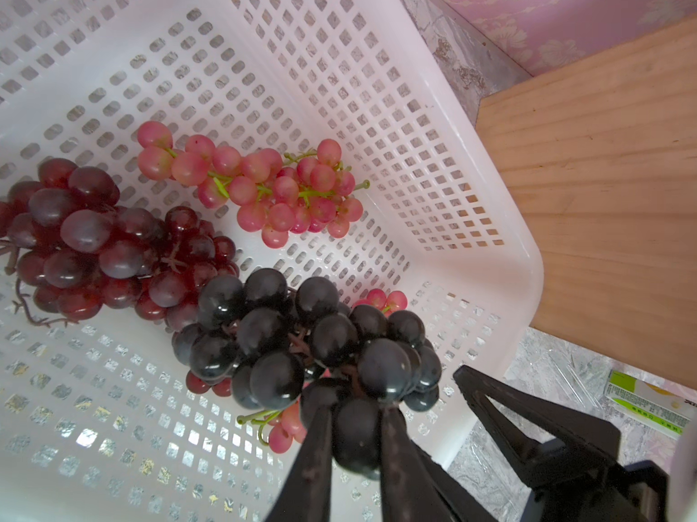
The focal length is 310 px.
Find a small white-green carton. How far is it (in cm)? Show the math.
Location: (666, 411)
Opposite edges: (641, 421), (656, 387)
Size in pixels = sqrt((656 - 641)^2 + (421 - 387)^2) = 37 px
Real size ≈ 5.3 cm
Distance from the camera = focal length * real size / size in pixels = 310 * 5.3 / 37 = 44.4 cm
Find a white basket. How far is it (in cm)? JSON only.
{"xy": [68, 430], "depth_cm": 14.0}
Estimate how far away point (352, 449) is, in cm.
8.4
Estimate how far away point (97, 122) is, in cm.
19.2
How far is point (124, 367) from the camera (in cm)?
18.5
